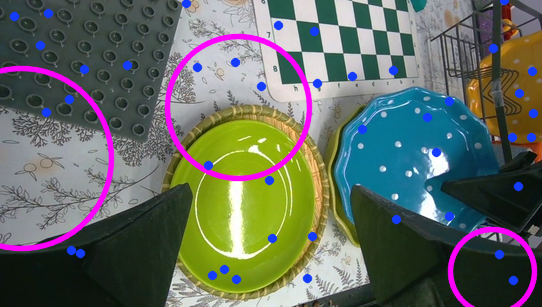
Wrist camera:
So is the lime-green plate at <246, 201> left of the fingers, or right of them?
Hmm, left.

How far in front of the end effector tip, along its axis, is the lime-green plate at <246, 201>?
The lime-green plate at <246, 201> is 52 millimetres ahead.

